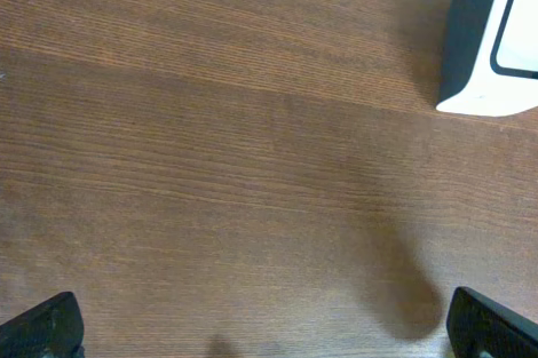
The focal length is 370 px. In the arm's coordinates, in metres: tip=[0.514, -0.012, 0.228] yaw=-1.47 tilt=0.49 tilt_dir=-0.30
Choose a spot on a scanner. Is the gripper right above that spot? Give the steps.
Scanner: pixel (519, 41)
Where the gripper would land: (212, 213)
Error right in the image ≈ 0.236 m
Error up in the image ≈ 0.144 m
Image right, in the arm's axes = (cos(yaw), sin(yaw)) = (cos(-1.47), sin(-1.47)) = (0.101, -0.995)
Image up, in the arm's axes = (-sin(yaw), cos(yaw)) = (0.995, 0.101)
Move = error right * image right + error up * image up = 0.236 * (0.101, -0.995) + 0.144 * (0.995, 0.101) = (0.167, -0.220) m
Goal = tip + move = (0.514, -0.012) + (0.167, -0.220) = (0.681, -0.232) m
Distance to move = sqrt(0.167^2 + (-0.220)^2) = 0.276 m
Lined up (within 0.02 m)? 0.276 >= 0.02, so no
